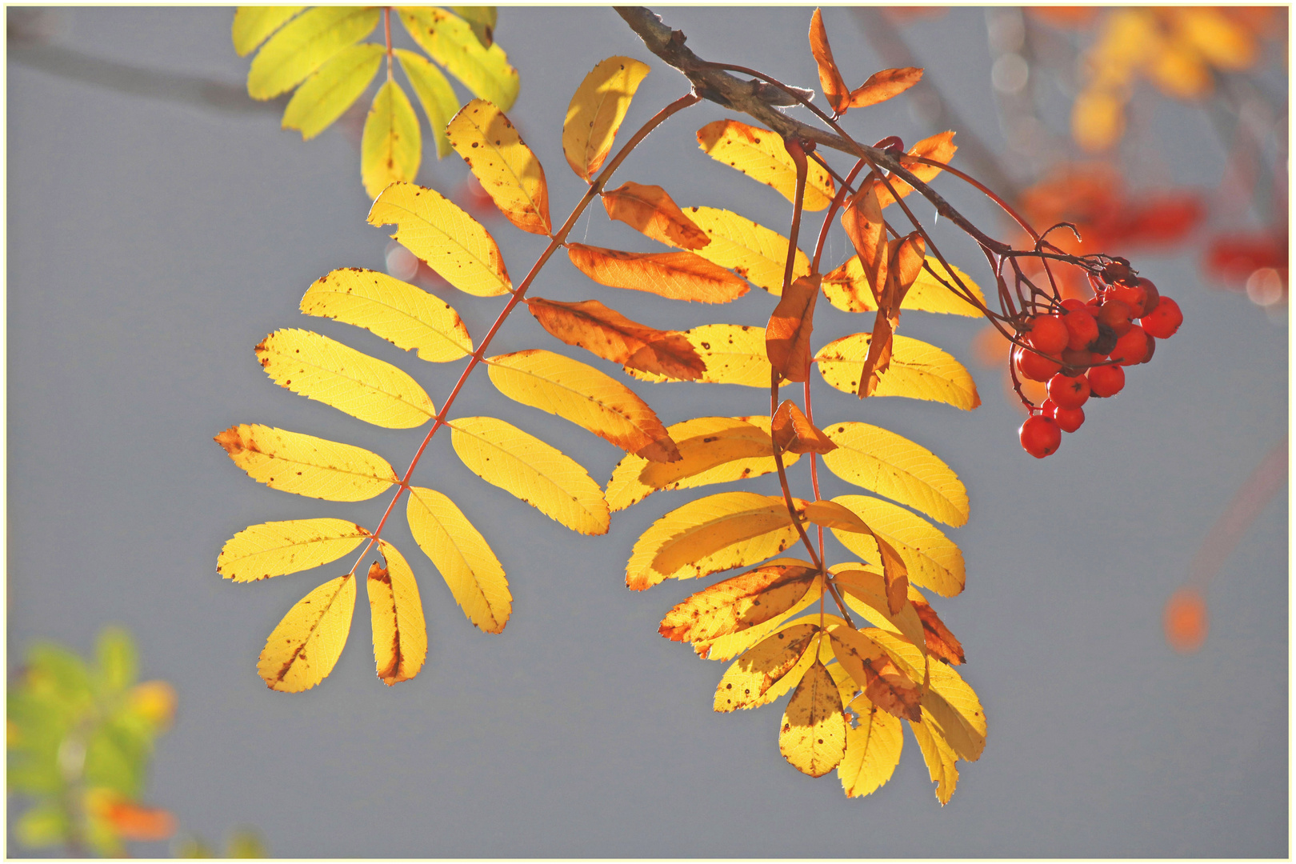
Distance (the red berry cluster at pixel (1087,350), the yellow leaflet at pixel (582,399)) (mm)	105
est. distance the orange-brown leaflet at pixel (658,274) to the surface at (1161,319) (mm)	106
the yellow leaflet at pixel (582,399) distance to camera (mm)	220
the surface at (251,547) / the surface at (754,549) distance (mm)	108
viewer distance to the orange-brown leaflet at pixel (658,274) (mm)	216
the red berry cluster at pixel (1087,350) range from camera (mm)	218
